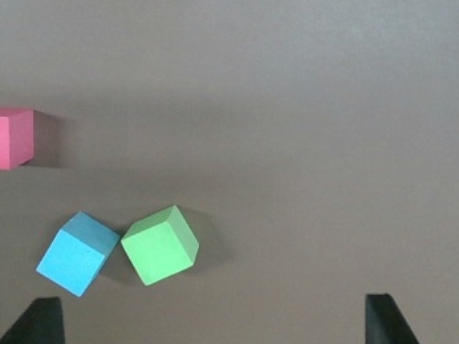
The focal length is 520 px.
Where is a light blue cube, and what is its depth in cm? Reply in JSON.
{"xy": [82, 245], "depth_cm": 56.5}
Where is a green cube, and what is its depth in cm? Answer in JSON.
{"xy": [159, 245], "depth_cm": 56.2}
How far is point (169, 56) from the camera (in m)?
0.594
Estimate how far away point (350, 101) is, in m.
0.594
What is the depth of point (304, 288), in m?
0.627
